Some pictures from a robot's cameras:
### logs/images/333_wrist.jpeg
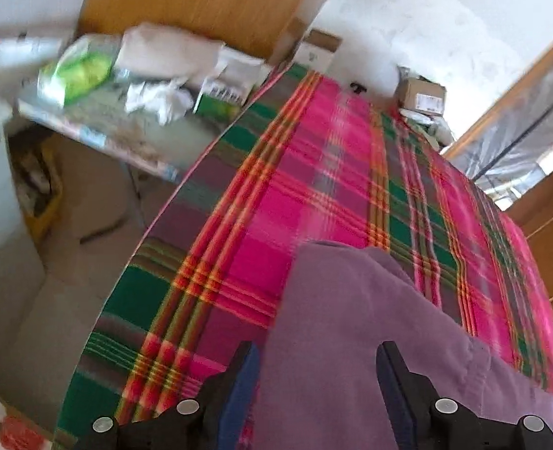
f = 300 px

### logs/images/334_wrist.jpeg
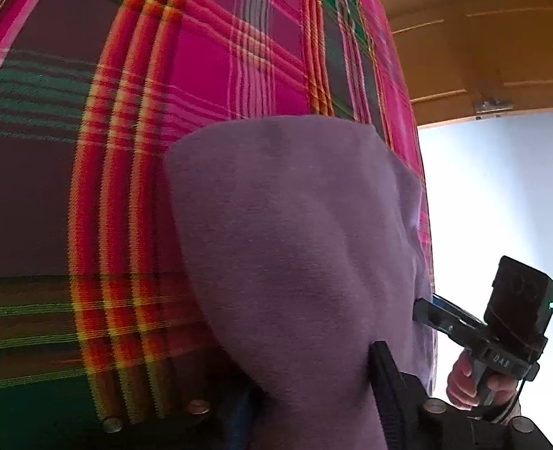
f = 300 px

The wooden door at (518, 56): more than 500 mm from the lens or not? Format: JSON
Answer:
{"answer": true}
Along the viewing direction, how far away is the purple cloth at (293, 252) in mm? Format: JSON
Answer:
{"answer_mm": 106}
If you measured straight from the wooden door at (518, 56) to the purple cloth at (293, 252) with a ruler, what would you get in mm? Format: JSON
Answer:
{"answer_mm": 1642}
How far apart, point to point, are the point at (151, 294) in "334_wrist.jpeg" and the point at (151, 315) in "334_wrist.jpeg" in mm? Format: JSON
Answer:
{"answer_mm": 7}
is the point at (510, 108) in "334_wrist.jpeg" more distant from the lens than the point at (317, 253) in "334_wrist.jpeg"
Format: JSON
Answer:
{"answer": true}
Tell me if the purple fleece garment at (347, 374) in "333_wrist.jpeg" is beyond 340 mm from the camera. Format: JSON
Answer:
{"answer": false}
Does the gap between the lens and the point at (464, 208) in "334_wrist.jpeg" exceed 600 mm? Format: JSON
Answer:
{"answer": true}
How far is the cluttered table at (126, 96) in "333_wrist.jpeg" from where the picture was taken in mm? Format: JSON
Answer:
{"answer_mm": 485}
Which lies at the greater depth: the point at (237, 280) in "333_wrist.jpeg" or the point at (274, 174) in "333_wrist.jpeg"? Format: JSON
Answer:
{"answer": "point at (274, 174) in \"333_wrist.jpeg\""}
